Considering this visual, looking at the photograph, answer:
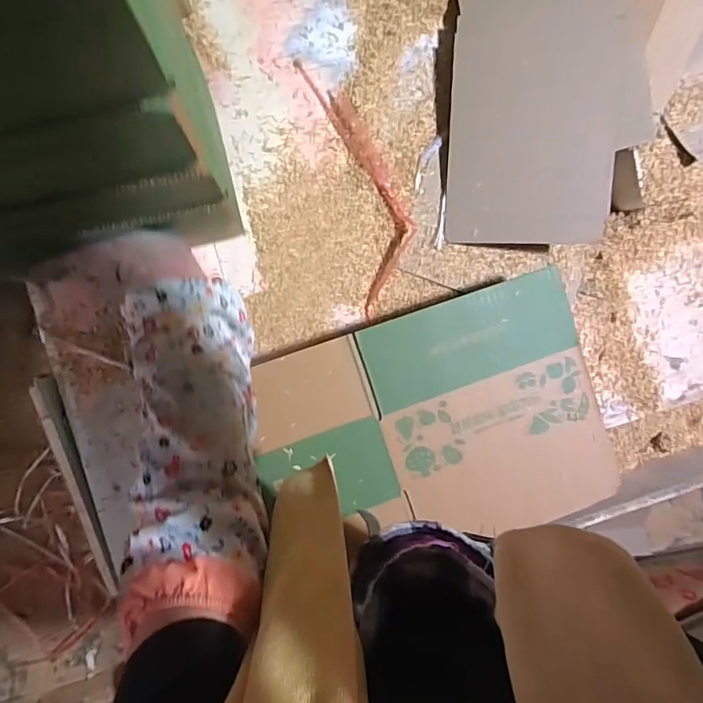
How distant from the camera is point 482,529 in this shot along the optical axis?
55.4 cm

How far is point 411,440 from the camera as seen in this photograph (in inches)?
21.21

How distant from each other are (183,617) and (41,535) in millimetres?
1250

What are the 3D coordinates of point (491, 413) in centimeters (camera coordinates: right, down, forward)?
(15.7, 7.0, 55.3)

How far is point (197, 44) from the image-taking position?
0.58 meters

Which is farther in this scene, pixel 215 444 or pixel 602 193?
pixel 602 193

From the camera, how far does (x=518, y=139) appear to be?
0.59m

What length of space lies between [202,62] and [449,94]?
0.964ft

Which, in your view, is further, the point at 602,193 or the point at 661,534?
the point at 661,534

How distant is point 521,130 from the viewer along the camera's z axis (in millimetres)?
586

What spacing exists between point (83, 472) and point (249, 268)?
0.31m

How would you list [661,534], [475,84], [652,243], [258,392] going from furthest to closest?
[661,534]
[652,243]
[475,84]
[258,392]

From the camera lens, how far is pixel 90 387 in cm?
58.6

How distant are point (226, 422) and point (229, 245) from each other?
28.0 cm

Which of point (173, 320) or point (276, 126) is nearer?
point (173, 320)

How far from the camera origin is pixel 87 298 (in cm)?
57.7

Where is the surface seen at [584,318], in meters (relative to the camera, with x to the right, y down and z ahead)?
(0.309, -0.044, 0.657)

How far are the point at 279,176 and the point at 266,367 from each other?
9.47 inches

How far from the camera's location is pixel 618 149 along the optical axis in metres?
0.56

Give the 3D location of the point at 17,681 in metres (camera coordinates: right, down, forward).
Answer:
(-0.855, 0.845, 1.267)

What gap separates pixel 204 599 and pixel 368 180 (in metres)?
0.49

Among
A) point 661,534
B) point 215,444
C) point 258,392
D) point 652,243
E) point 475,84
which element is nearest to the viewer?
point 215,444

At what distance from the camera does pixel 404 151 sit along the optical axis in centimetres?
61.1
